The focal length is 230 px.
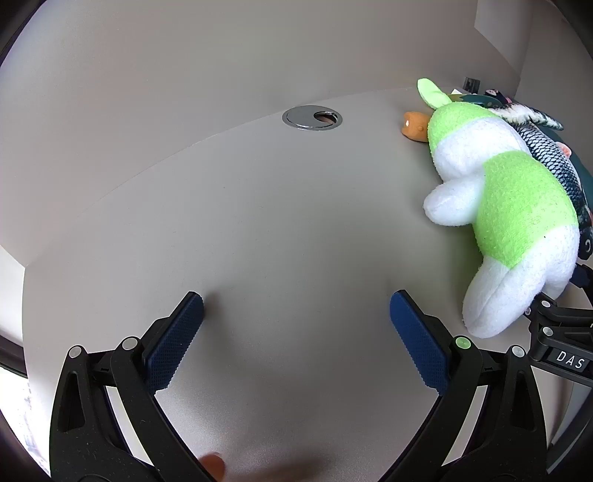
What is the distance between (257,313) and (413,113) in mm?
226

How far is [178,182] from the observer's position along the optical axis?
6.36 inches

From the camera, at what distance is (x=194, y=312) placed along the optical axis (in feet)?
0.314

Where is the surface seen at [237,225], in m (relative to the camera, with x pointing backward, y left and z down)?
(-0.138, 0.037, -0.007)

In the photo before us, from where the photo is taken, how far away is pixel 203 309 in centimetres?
10.6

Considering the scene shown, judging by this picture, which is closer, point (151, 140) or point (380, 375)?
point (380, 375)

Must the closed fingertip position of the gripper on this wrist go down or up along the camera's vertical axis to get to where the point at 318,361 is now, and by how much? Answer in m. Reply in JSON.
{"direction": "down", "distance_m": 0.023}

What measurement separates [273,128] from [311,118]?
4.2 centimetres

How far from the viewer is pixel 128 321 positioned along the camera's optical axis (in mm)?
100

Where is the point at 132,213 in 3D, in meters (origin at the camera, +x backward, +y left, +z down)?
(-0.144, 0.129, -0.019)

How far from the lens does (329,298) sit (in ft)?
0.369

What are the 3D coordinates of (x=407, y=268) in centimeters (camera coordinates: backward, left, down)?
(-12.1, -6.3, 1.8)

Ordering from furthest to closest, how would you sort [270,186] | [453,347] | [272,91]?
[272,91] > [270,186] > [453,347]

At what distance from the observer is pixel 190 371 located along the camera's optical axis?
89 mm

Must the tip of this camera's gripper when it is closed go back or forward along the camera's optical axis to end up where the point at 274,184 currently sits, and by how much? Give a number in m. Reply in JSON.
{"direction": "forward", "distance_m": 0.028}

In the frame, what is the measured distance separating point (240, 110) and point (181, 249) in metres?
0.154

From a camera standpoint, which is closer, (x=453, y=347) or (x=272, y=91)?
(x=453, y=347)

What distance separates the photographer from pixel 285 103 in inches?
8.93

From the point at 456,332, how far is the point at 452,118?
5.89 inches

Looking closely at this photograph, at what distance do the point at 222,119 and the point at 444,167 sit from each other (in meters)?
0.204

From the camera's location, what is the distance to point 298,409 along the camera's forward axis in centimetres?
8.1

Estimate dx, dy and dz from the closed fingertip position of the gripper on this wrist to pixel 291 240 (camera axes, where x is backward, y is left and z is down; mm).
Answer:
(-2, 4, -33)

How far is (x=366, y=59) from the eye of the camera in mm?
235

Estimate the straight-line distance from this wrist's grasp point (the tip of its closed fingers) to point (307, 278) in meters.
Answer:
0.019

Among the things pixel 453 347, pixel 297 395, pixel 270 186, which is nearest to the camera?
pixel 453 347

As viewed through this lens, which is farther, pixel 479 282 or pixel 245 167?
pixel 245 167

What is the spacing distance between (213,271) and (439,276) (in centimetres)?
13.2
